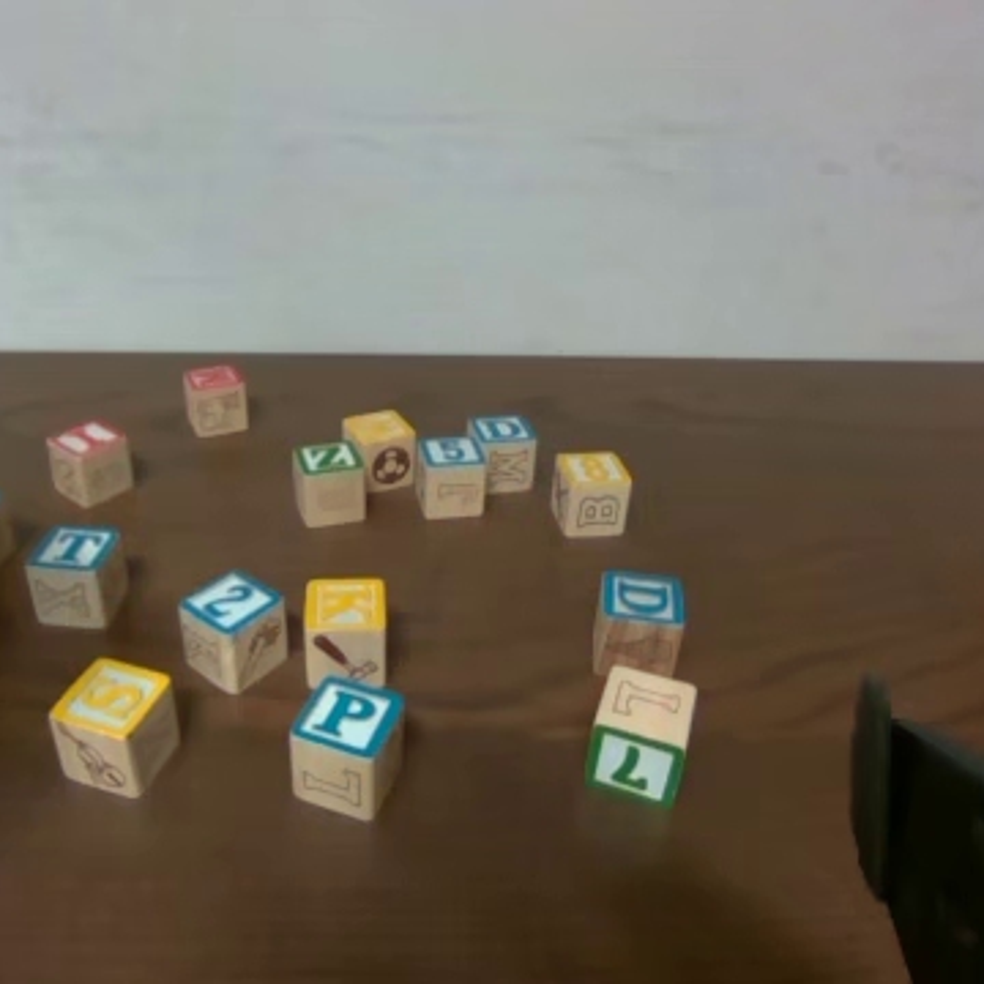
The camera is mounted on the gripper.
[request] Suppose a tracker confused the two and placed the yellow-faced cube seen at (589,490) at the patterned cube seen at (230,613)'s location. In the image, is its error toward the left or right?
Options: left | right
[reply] left
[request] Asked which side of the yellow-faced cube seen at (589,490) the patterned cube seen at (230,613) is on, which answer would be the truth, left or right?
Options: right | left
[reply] left
